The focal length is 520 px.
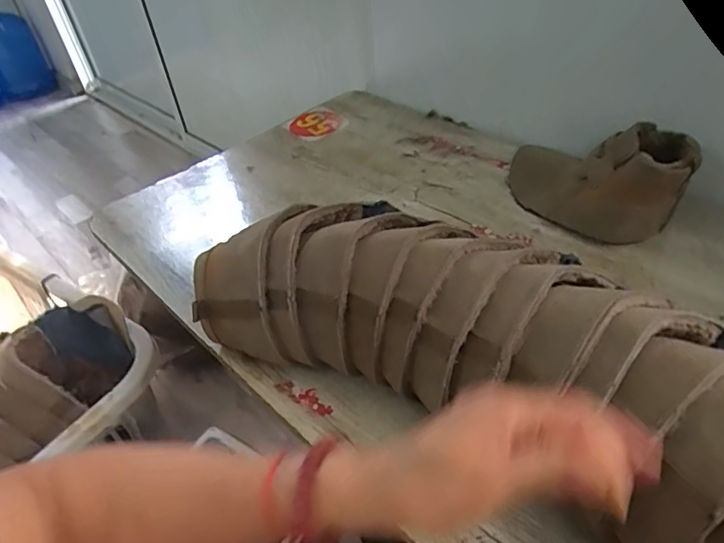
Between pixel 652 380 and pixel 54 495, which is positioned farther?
pixel 652 380

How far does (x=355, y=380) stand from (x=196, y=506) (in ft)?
0.89

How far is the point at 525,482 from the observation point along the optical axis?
0.23 m

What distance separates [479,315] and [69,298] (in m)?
0.81

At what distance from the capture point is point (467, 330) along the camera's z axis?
415 millimetres

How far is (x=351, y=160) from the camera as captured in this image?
88.8 cm

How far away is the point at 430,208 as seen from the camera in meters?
0.78

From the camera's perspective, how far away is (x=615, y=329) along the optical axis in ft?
1.25

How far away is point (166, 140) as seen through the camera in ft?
8.70

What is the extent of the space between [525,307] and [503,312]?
1.8 cm

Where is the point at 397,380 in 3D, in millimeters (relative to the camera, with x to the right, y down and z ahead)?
(32, 98, 466)

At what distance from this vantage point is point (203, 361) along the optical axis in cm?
125.6

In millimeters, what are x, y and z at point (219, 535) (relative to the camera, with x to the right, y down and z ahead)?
(-79, 145, 284)

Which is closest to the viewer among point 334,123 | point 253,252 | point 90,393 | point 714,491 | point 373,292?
point 714,491

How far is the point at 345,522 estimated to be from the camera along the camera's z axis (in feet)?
0.82

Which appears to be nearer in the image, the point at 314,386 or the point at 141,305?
the point at 314,386

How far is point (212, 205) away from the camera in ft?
2.73

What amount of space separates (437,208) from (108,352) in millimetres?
558

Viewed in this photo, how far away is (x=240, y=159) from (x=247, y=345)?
1.573 feet

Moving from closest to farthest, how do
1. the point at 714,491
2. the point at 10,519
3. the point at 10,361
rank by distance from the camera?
the point at 10,519 → the point at 714,491 → the point at 10,361

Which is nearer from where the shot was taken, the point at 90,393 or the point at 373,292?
the point at 373,292

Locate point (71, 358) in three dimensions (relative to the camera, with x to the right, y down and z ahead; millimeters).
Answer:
(-452, 135, 805)

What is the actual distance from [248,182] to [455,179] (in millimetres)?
350
